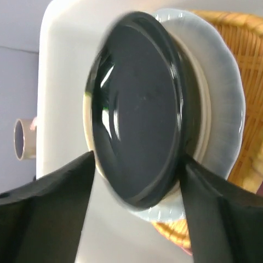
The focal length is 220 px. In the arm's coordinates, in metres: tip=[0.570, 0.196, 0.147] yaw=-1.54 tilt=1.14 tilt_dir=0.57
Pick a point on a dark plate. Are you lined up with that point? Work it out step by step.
Dark plate: at (139, 104)
Spot straight below the gripper: (145, 156)
Gap right in the picture ≈ -0.006 m
Gap up in the picture ≈ 0.038 m
Picture right, in the arm's axes = (cos(yaw), sin(yaw)) = (cos(-1.54), sin(-1.54)) = (0.031, -1.000)
Picture up, in the arm's axes = (-sin(yaw), cos(yaw)) = (1.000, 0.031)
Move = gap right × picture right + gap up × picture up = -0.006 × (0.031, -1.000) + 0.038 × (1.000, 0.031) = (0.038, 0.007) m
Target = tip + move = (0.570, 0.196) + (0.038, 0.007) = (0.608, 0.203) m
Length of the move = √(0.038² + 0.007²) = 0.039 m
Lined up (within 0.02 m)? 0.039 ≥ 0.02, so no
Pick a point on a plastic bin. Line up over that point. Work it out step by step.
Plastic bin: at (63, 65)
Spot straight below the gripper: (145, 156)
Gap right in the picture ≈ -0.187 m
Gap up in the picture ≈ 0.114 m
Picture right, in the arm's axes = (cos(yaw), sin(yaw)) = (cos(-1.54), sin(-1.54)) = (0.031, -1.000)
Picture up, in the arm's axes = (-sin(yaw), cos(yaw)) = (1.000, 0.031)
Move = gap right × picture right + gap up × picture up = -0.187 × (0.031, -1.000) + 0.114 × (1.000, 0.031) = (0.108, 0.191) m
Target = tip + move = (0.570, 0.196) + (0.108, 0.191) = (0.678, 0.387) m
Length of the move = √(0.108² + 0.191²) = 0.219 m
Already lined up (within 0.02 m)? 0.219 ≥ 0.02, so no
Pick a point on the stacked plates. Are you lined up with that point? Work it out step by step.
Stacked plates: at (221, 87)
Spot straight below the gripper: (145, 156)
Gap right in the picture ≈ 0.047 m
Gap up in the picture ≈ 0.046 m
Picture right, in the arm's axes = (cos(yaw), sin(yaw)) = (cos(-1.54), sin(-1.54)) = (0.031, -1.000)
Picture up, in the arm's axes = (-sin(yaw), cos(yaw)) = (1.000, 0.031)
Move = gap right × picture right + gap up × picture up = 0.047 × (0.031, -1.000) + 0.046 × (1.000, 0.031) = (0.047, -0.046) m
Target = tip + move = (0.570, 0.196) + (0.047, -0.046) = (0.617, 0.150) m
Length of the move = √(0.047² + (-0.046)²) = 0.066 m
Lined up (within 0.02 m)? 0.066 ≥ 0.02, so no
